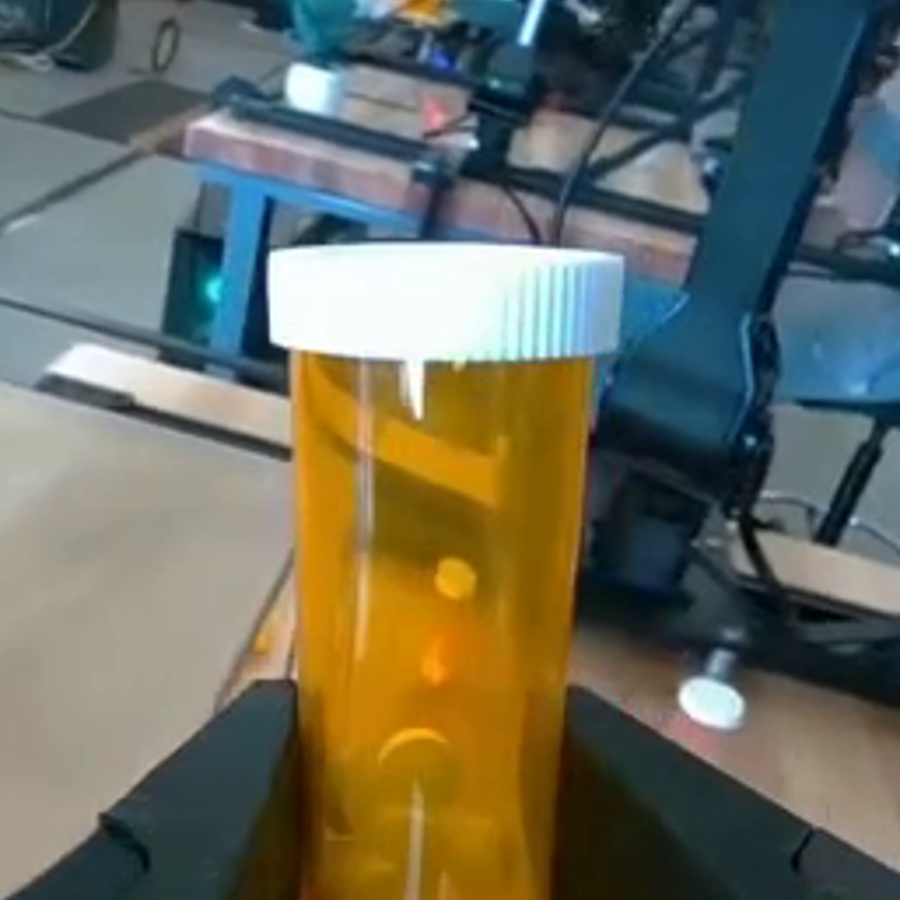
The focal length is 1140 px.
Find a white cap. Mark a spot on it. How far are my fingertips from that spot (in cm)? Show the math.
Where the fingertips would meet: pixel (437, 740), depth ≈ 11.0 cm
White cap: pixel (390, 302), depth ≈ 8.1 cm
Ahead = object depth - fingertip depth = 8.1 - 11.0 = -2.9 cm
Right of the fingertips ≈ -0.6 cm
Down from the fingertips ≈ -3.6 cm
Straight-line distance = sqrt(ahead^2 + right^2 + down^2) = sqrt((-2.9)^2 + (-0.6)^2 + (-3.6)^2) = 4.7 cm
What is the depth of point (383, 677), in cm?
8.8
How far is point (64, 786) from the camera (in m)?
0.252
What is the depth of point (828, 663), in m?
0.618
